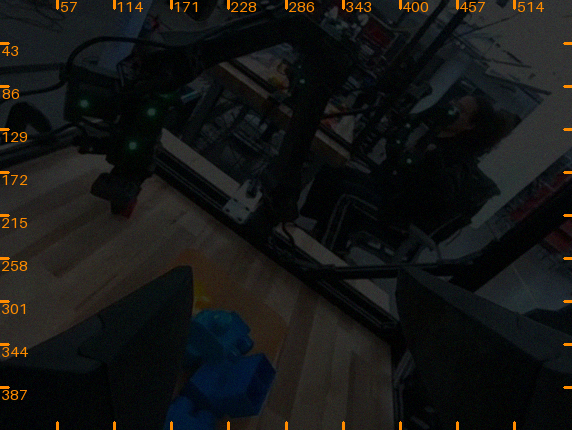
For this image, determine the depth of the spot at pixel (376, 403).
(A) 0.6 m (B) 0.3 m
A
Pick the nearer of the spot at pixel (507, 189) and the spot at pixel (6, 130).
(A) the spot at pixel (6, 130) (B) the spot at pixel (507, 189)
A
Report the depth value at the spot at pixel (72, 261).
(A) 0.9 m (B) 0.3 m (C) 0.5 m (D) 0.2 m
C
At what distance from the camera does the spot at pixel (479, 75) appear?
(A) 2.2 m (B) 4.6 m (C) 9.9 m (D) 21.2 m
B
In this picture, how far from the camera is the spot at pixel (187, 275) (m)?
0.1 m
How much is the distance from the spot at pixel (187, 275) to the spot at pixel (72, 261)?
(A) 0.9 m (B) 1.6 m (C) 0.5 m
C
